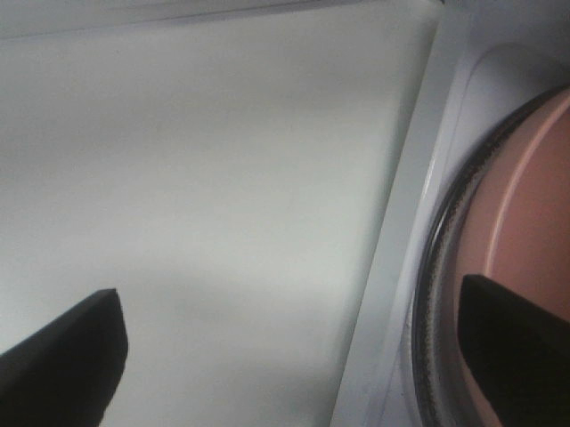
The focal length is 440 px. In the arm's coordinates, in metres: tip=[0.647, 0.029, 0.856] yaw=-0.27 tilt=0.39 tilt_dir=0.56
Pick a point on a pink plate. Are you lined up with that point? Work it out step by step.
Pink plate: at (533, 231)
Going straight down, the gripper lands at: (221, 239)
Offset right in the image ≈ 0.142 m
Offset up in the image ≈ 0.007 m
Image right, in the arm's axes = (cos(yaw), sin(yaw)) = (cos(-0.27), sin(-0.27)) = (0.964, -0.267)
Image up, in the arm's axes = (-sin(yaw), cos(yaw)) = (0.267, 0.964)
Move = offset right × image right + offset up × image up = 0.142 × (0.964, -0.267) + 0.007 × (0.267, 0.964) = (0.139, -0.031) m
New position = tip + move = (0.647, 0.029) + (0.139, -0.031) = (0.786, -0.002) m
Distance to move = √(0.139² + (-0.031)²) = 0.142 m
Lined up (within 0.02 m)? 0.142 ≥ 0.02, so no
